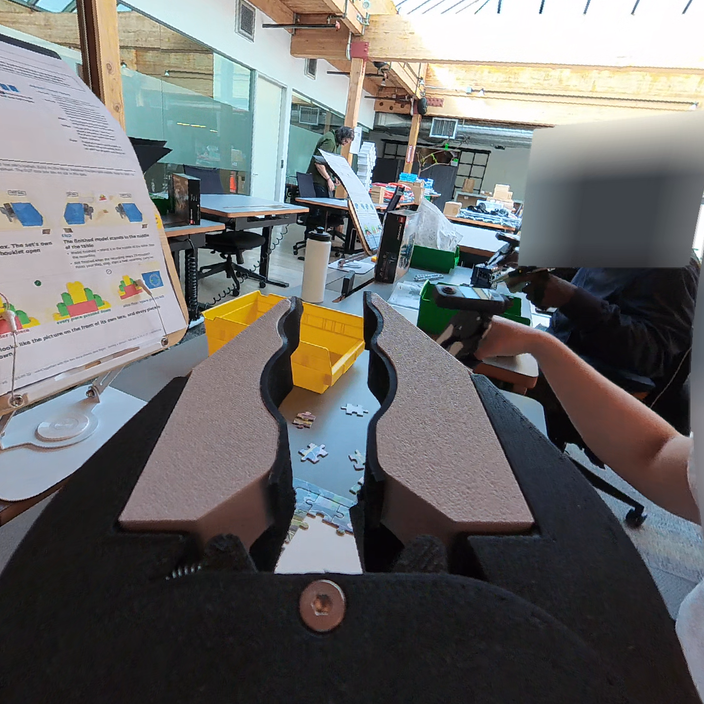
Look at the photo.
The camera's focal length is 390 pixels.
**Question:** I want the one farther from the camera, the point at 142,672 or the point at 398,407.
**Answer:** the point at 398,407

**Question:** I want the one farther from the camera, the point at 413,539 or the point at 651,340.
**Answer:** the point at 651,340

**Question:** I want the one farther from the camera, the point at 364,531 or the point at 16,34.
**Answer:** the point at 16,34

